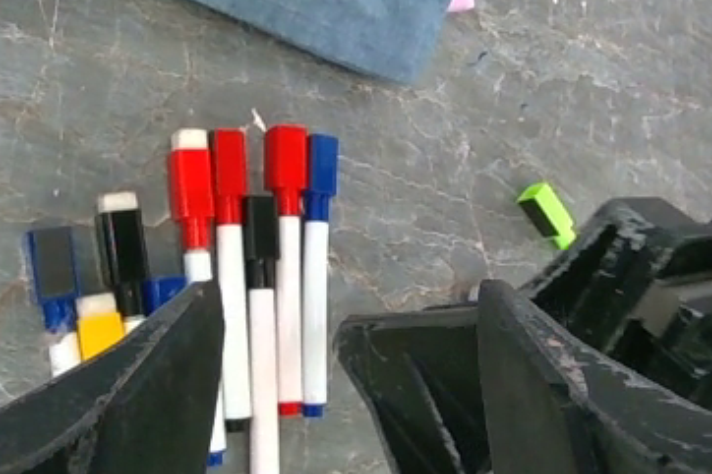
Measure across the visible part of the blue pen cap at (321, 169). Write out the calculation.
Actual size: about 3.2 cm
Opposite edges: (320, 219), (323, 134)
Apparent size = sqrt((323 - 320)^2 + (219 - 134)^2) = 85 px
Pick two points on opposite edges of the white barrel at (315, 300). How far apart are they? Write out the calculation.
Actual size: about 6.7 cm
Opposite edges: (315, 221), (315, 406)
Apparent size = 406 - 221 = 185 px
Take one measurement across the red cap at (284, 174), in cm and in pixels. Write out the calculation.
Actual size: about 3.3 cm
Opposite edges: (282, 215), (288, 127)
Apparent size = sqrt((288 - 282)^2 + (215 - 127)^2) = 88 px
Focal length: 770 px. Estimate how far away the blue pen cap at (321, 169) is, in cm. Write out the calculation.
Distance = focal length * actual size / apparent size = 770 * 3.2 / 85 = 29.0 cm
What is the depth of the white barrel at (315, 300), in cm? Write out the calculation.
Distance = focal length * actual size / apparent size = 770 * 6.7 / 185 = 27.9 cm
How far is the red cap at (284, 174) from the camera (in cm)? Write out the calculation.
Distance = focal length * actual size / apparent size = 770 * 3.3 / 88 = 28.9 cm
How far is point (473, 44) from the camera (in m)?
0.359
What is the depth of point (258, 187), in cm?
28.8
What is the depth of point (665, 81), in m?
0.432
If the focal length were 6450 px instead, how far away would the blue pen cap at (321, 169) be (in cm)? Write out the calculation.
Distance = focal length * actual size / apparent size = 6450 * 3.2 / 85 = 242.8 cm
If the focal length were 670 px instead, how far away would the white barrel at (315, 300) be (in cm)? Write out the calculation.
Distance = focal length * actual size / apparent size = 670 * 6.7 / 185 = 24.3 cm
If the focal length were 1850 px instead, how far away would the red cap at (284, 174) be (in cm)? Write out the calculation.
Distance = focal length * actual size / apparent size = 1850 * 3.3 / 88 = 69.4 cm
